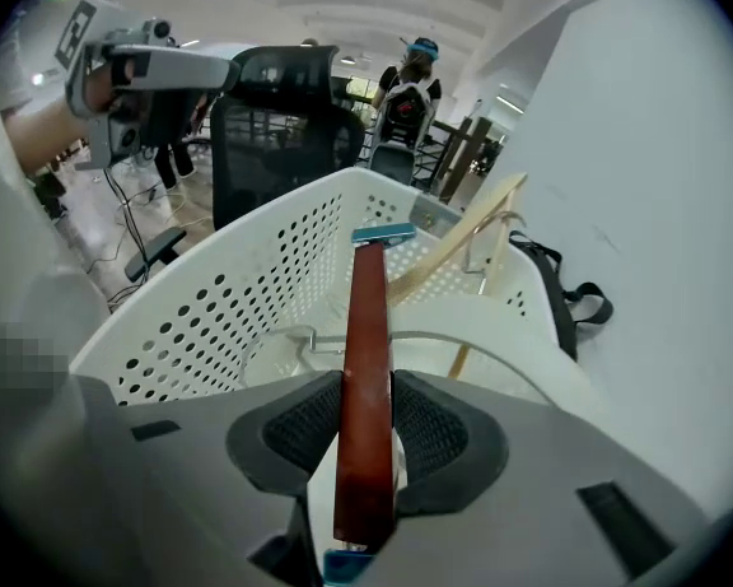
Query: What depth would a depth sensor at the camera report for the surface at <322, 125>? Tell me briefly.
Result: Looks like 369mm.
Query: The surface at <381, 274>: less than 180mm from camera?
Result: Yes.
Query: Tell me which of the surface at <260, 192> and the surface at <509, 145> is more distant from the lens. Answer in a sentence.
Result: My answer is the surface at <509, 145>.
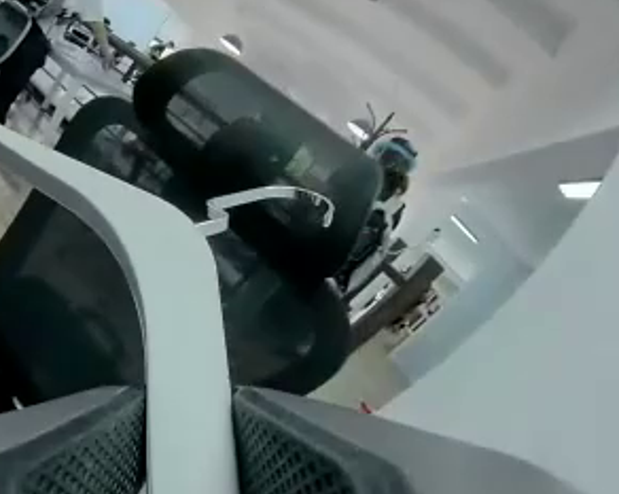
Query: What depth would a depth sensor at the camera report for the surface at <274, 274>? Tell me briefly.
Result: Looks like 402mm.
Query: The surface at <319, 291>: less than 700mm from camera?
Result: Yes.
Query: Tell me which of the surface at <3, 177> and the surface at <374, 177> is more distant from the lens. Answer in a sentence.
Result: My answer is the surface at <3, 177>.
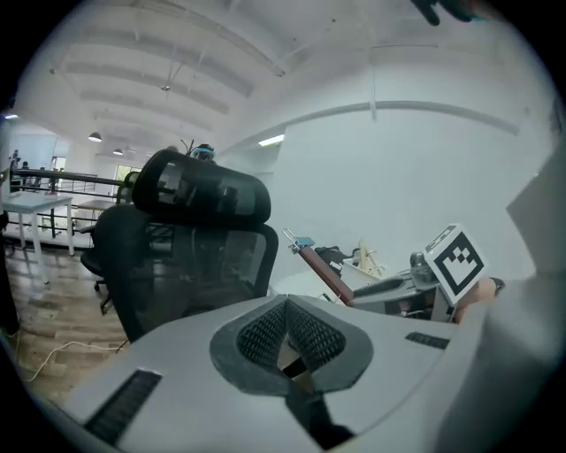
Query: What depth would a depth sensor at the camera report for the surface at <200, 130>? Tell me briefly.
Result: Looks like 3805mm.
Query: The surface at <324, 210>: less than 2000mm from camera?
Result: Yes.
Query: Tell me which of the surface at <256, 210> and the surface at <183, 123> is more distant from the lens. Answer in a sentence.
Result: My answer is the surface at <183, 123>.
